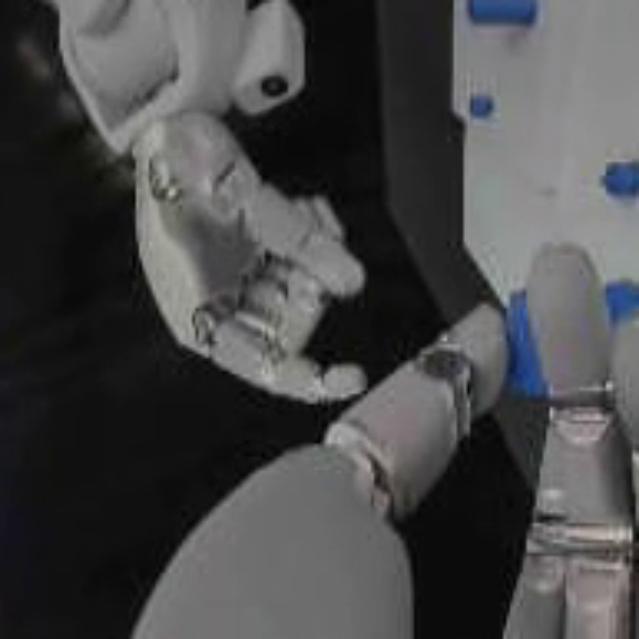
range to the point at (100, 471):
0.919 metres.
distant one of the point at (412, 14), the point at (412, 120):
The point at (412, 120).
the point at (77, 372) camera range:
1.203 metres.
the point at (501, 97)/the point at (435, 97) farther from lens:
The point at (435, 97).
